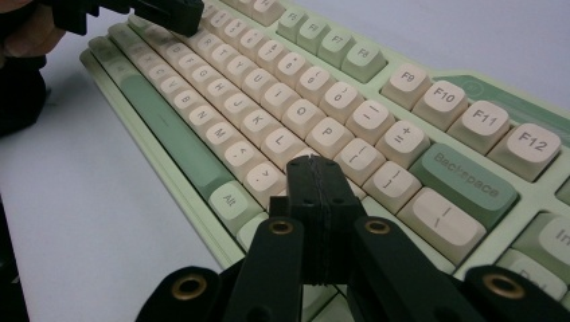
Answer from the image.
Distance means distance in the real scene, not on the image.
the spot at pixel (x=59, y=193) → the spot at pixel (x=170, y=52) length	12.0 centimetres
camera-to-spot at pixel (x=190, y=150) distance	15.6 centimetres
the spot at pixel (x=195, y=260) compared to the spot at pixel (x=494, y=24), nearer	the spot at pixel (x=195, y=260)
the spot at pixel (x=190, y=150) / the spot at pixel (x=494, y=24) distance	21.9 centimetres
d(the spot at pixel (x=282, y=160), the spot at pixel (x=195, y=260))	7.0 centimetres
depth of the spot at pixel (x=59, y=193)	19.3 centimetres
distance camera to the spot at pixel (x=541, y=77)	17.1 centimetres
